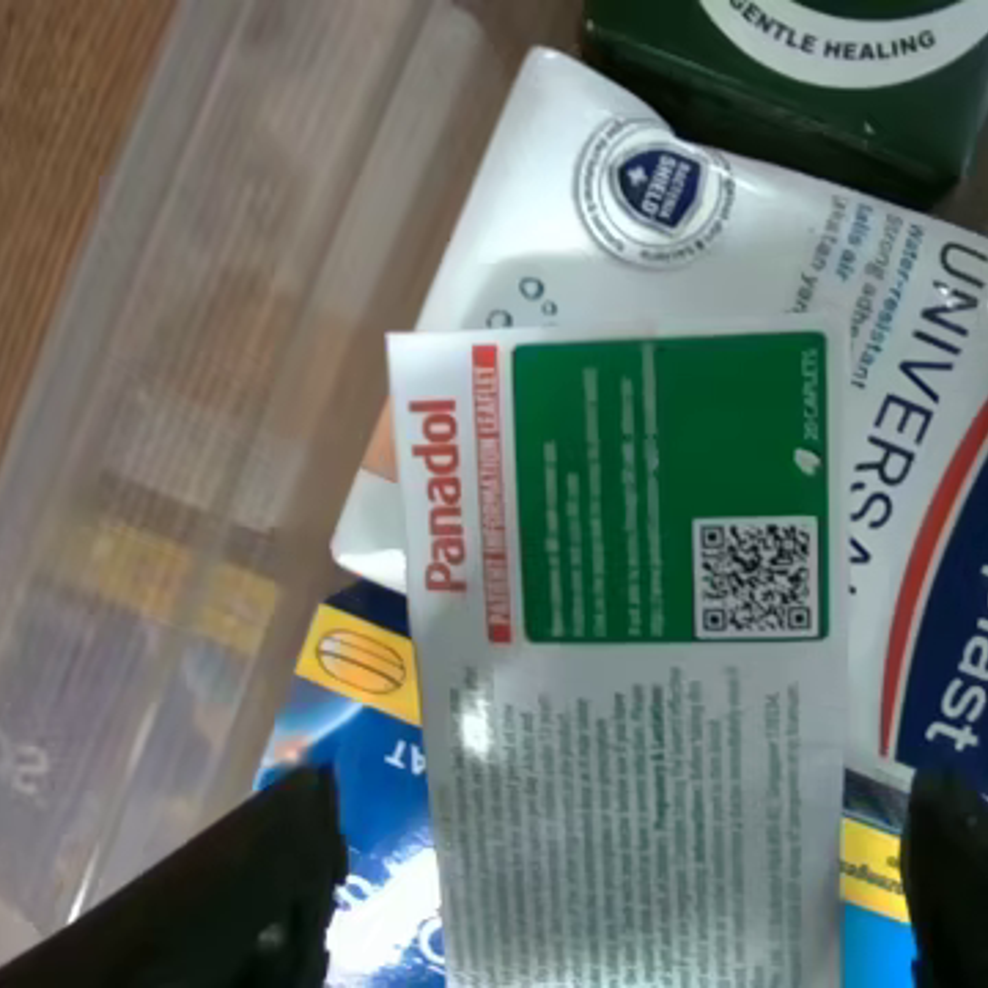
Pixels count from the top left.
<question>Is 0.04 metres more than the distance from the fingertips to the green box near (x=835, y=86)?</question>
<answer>No.</answer>
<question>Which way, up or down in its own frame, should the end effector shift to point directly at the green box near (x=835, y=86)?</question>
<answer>Up.</answer>
